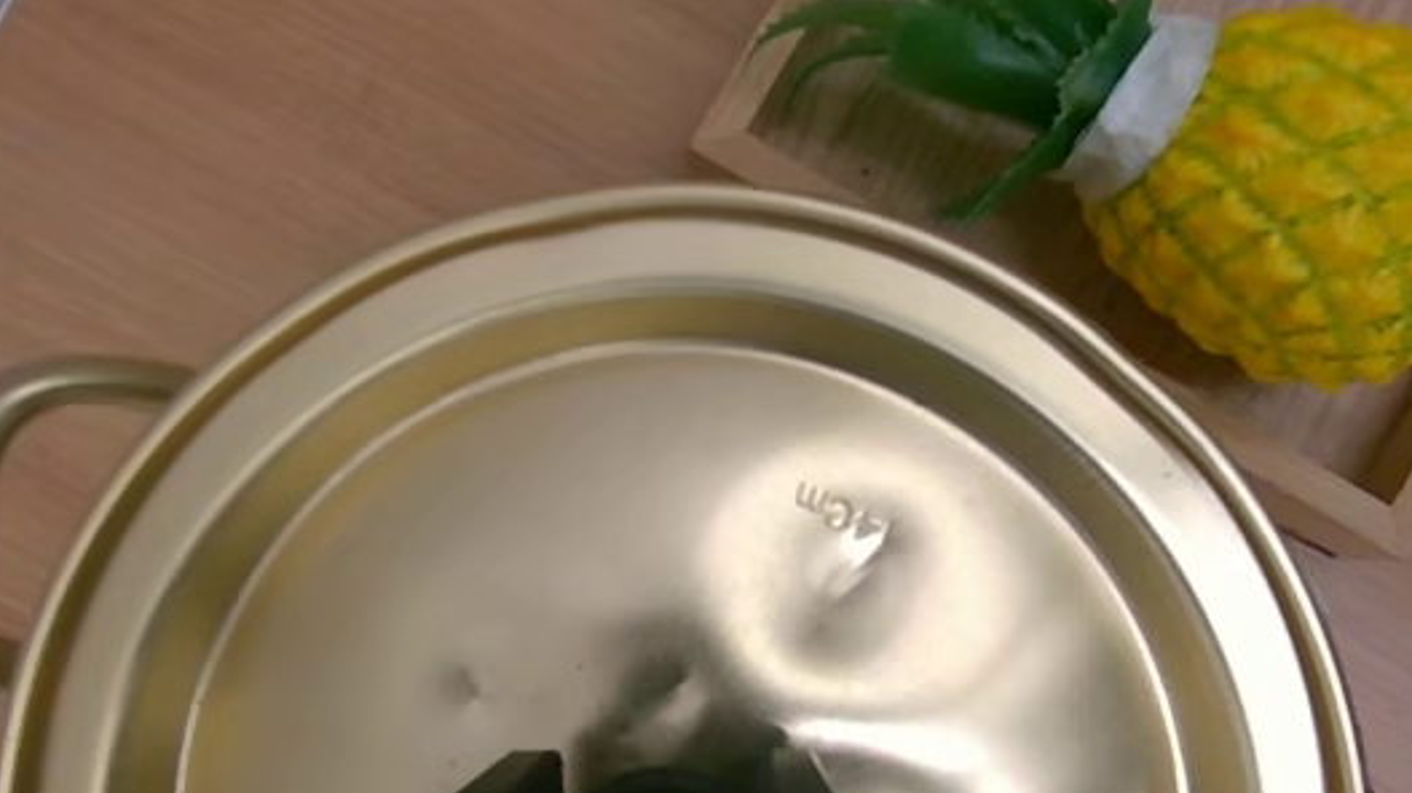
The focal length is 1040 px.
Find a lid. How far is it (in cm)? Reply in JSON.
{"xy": [606, 472], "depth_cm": 13.6}
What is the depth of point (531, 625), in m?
0.138
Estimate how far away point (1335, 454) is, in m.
0.214
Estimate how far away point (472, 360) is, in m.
0.134
